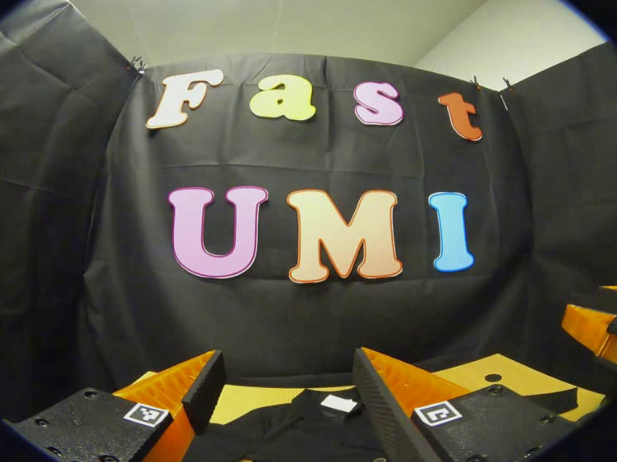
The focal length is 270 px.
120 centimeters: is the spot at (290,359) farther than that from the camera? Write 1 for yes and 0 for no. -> 0
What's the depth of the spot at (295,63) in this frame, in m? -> 0.806 meters
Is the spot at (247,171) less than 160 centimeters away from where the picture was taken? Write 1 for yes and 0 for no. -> 1
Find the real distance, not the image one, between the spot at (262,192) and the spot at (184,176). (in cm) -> 25.7 centimeters
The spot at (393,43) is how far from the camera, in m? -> 1.620 meters
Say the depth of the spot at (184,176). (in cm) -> 70.6 centimeters
